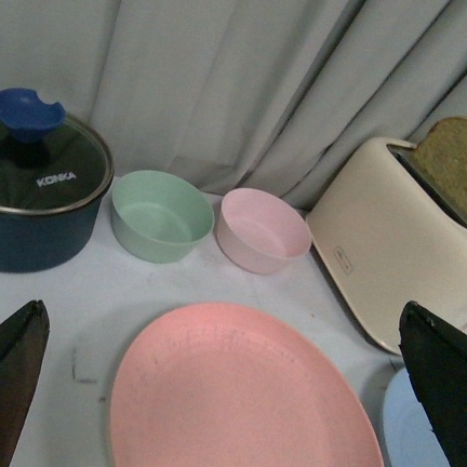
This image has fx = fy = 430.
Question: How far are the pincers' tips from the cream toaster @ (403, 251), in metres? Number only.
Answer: 0.415

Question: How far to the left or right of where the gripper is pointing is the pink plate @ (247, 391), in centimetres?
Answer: 5.4 to the right

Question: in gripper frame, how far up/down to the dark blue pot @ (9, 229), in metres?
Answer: 0.118 down

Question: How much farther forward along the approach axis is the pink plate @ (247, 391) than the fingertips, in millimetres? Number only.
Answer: 174

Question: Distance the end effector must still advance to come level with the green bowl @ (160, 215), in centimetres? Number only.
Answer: 37.8

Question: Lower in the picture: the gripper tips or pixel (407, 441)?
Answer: Pixel (407, 441)

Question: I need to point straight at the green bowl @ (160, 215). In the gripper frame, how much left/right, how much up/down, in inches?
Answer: 1.1 to the left, 7.7 down

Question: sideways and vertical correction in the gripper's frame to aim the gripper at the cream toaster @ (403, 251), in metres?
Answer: 0.229 to the right, 0.189 down

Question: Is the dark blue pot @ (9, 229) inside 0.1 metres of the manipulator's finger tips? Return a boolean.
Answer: False

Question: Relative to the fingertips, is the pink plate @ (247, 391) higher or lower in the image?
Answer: Lower

